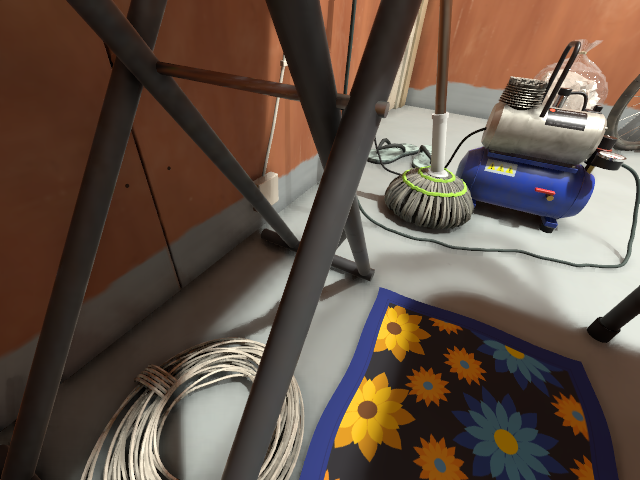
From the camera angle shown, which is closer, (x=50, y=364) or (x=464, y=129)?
(x=50, y=364)

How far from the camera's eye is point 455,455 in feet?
0.975

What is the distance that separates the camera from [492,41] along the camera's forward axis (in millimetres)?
1332

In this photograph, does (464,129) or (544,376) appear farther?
(464,129)

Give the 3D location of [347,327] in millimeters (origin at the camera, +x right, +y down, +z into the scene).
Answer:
(39, 125, 418)

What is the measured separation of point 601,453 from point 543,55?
1575 millimetres

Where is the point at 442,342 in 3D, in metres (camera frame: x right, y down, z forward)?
(0.169, 0.142, 0.404)

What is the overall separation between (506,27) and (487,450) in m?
1.651

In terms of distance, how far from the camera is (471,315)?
0.451m

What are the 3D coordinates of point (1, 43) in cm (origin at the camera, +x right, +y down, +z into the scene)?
(-22.6, -14.0, 20.7)

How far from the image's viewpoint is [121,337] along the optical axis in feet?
1.251

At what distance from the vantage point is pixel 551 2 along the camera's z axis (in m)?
1.190

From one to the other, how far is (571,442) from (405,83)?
61.66 inches

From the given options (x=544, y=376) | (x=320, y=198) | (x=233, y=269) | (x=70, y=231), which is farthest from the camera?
(x=233, y=269)

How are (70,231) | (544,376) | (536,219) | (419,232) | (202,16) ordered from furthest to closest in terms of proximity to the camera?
1. (536,219)
2. (419,232)
3. (544,376)
4. (202,16)
5. (70,231)

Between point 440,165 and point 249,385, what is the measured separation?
548mm

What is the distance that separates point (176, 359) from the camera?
363 mm

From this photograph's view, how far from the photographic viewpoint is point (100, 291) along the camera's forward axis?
0.335 meters

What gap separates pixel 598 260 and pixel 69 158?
0.861m

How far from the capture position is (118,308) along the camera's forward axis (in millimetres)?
363

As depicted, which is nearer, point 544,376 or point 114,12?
point 114,12

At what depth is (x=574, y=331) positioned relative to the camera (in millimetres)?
440

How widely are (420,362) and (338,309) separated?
13.2 cm
